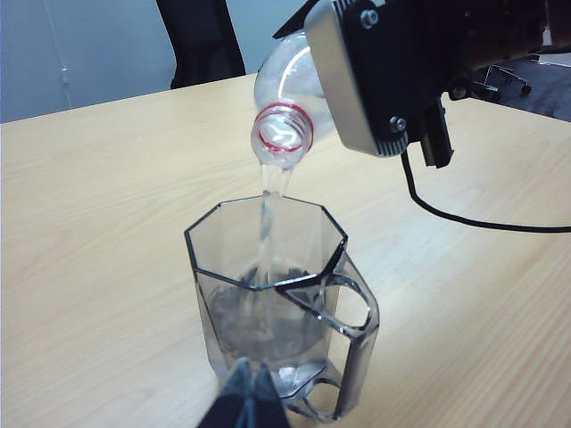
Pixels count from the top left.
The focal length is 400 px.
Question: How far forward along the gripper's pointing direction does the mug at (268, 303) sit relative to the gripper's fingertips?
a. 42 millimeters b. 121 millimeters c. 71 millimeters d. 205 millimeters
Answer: c.

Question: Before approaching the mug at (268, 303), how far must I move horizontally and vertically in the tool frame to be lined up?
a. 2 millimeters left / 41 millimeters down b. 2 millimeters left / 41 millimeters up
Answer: a.

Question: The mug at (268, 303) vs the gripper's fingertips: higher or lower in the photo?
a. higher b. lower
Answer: a.

